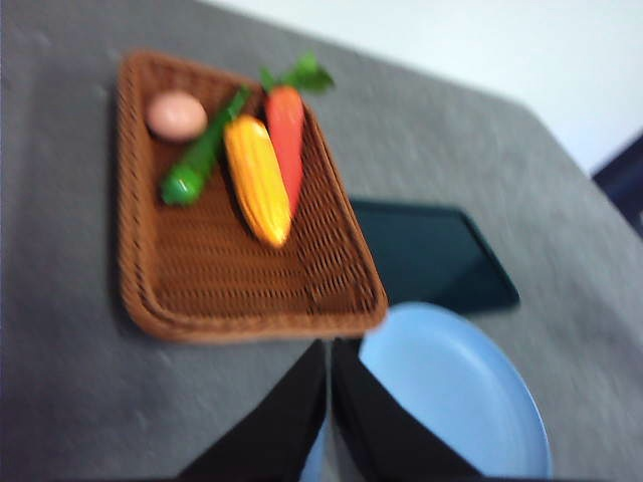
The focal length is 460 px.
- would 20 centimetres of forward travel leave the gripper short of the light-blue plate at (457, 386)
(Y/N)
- Y
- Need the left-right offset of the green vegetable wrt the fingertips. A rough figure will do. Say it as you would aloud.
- Left: eleven centimetres
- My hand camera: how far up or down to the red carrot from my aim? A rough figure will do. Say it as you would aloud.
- Up: two centimetres
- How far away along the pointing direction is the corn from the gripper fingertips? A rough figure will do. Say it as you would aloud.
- Twenty-nine centimetres
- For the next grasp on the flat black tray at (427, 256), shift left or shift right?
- Right
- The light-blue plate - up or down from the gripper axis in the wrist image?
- Down
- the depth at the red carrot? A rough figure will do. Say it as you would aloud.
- Forty-five centimetres
